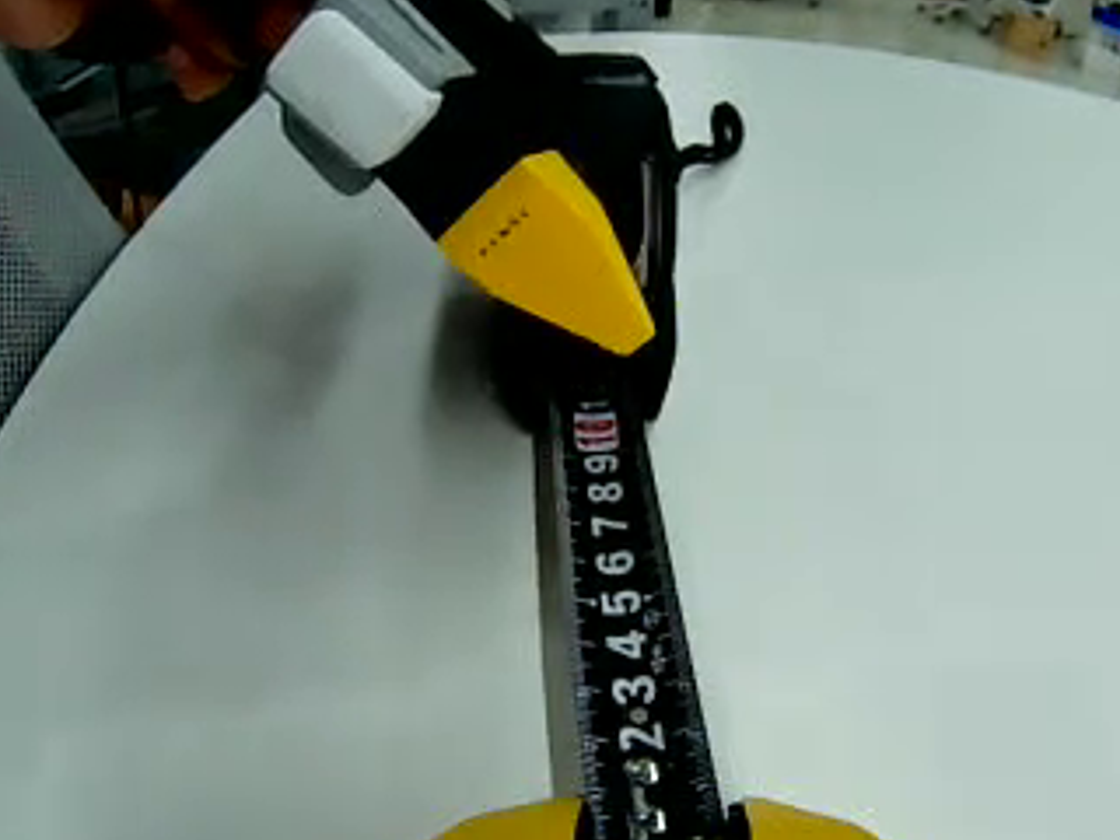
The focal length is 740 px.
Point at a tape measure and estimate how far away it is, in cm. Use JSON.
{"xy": [642, 736], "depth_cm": 12.0}
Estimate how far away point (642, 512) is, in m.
0.158
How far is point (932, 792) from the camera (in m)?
0.138
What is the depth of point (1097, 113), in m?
0.495
